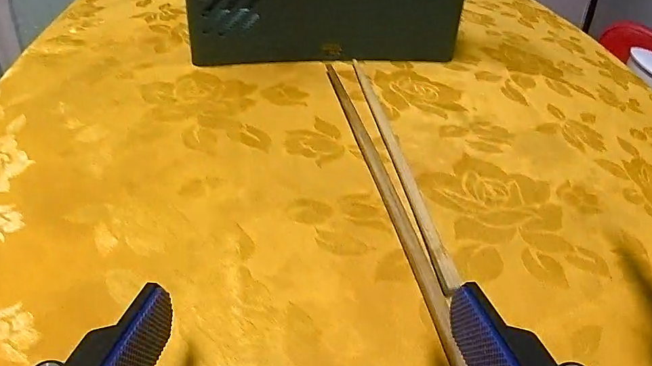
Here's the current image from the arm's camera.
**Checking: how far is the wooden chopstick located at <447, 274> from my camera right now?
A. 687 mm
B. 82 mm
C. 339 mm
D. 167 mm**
D

